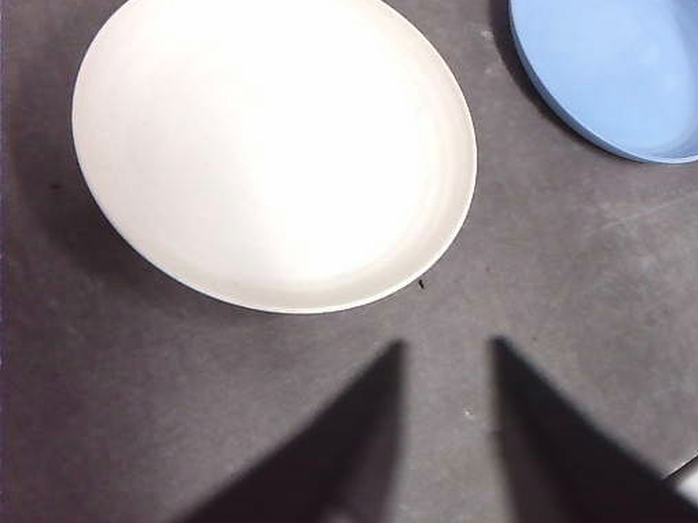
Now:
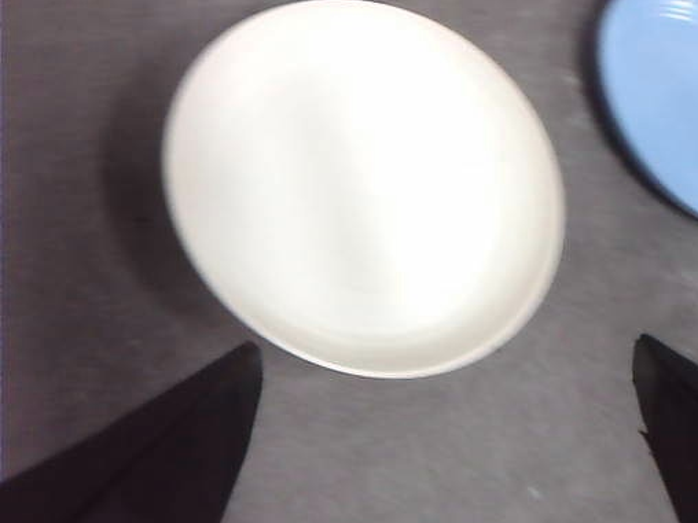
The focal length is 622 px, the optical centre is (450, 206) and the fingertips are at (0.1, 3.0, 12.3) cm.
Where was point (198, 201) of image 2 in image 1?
[108, 162]
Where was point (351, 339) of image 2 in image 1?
[274, 284]
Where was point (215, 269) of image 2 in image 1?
[130, 226]
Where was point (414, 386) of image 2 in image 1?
[344, 327]
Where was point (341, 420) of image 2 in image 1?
[270, 363]
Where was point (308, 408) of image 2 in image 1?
[236, 353]
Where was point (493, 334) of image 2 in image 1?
[416, 268]
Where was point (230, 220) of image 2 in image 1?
[144, 180]
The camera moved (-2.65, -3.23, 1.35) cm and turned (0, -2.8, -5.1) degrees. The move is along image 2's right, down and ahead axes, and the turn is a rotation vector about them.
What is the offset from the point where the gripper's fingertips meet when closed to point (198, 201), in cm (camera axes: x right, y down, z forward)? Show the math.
Same point in image 1: (108, 162)
Lens distortion: small
Corrected for the turn = (108, 162) rotated by (0, 2.8, 5.1) degrees = (152, 135)
Parallax in y = 135 − 201 = -66 px
Pixels from centre = 135 − 206 = -71 px
Depth = (focal length × move down − pixels from centre × move ahead) / parallax = (622 × (-3.23) − (-71) × 1.35) / (-66) = (-2009.06 − (-95.85)) / (-66) = -1913.21 / (-66) = 29.0 cm
Right of the camera = (x − centre x) × depth / focal length = (198 − 450) × 29.0 / 622 = -11.7 cm
Down from the camera = (y − centre y) × depth / focal length = (201 − 206) × 29.0 / 622 = -0.2 cm
Offset = (right, down, depth) − fingertips = (-11.7, -0.2, 29.0) − (0.1, 3.0, 12.3) = (-11.8, -3.2, 16.7) cm
Between the fingers? no
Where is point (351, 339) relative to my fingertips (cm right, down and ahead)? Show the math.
Same point in image 1: (274, 284)
Lens distortion: small
Corrected for the turn = (274, 284) rotated by (0, 2.8, 5.1) degrees = (300, 269)
Parallax in y = 269 − 339 = -70 px
Pixels from centre = 269 − 206 = 63 px
Depth = (focal length × move down − pixels from centre × move ahead) / parallax = (622 × (-3.23) − 63 × 1.35) / (-70) = (-2009.06 − 85.05) / (-70) = -2094.11 / (-70) = 29.9 cm
Right of the camera = (x − centre x) × depth / focal length = (351 − 450) × 29.9 / 622 = -4.8 cm
Down from the camera = (y − centre y) × depth / focal length = (339 − 206) × 29.9 / 622 = 6.4 cm
Offset = (right, down, depth) − fingertips = (-4.8, 6.4, 29.9) − (0.1, 3.0, 12.3) = (-4.9, 3.4, 17.6) cm
Between the fingers? no
